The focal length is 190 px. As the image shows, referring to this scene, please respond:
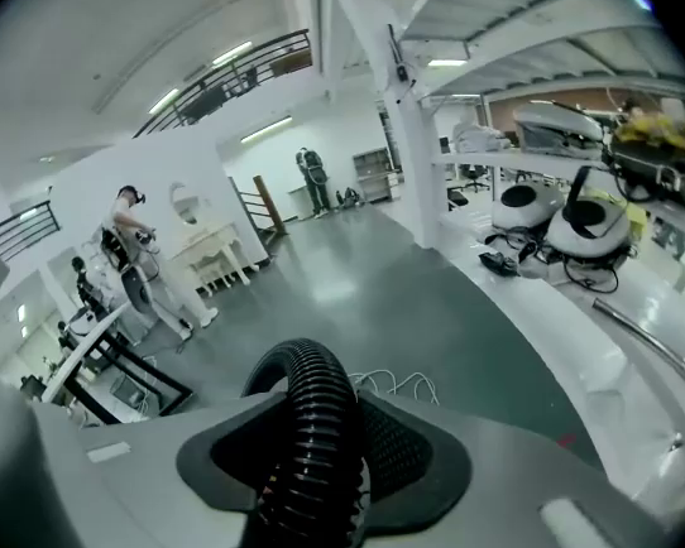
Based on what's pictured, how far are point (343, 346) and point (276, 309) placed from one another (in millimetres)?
782

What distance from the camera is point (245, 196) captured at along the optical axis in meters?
3.417

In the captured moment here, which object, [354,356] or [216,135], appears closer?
[354,356]

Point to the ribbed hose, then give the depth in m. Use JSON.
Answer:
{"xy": [314, 411], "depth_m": 0.075}

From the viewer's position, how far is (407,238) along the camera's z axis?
1913 millimetres

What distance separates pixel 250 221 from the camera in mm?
2394

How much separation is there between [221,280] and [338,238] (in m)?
1.836

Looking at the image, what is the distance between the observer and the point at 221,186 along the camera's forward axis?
2074mm

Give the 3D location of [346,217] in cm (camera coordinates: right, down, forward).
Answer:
(8.3, -97.9, 332.4)

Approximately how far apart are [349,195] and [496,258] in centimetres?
323.8

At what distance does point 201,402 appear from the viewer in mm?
884

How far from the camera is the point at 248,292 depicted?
79.67 inches

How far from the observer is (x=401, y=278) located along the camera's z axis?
1.376m

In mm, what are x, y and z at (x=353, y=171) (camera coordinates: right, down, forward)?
(279, -2417, 4315)

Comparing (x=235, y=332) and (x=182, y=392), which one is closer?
(x=182, y=392)

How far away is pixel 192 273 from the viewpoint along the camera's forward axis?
2.172m

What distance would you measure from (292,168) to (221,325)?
381.7 cm

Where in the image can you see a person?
(128, 241)

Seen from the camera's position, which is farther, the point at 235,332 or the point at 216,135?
the point at 216,135
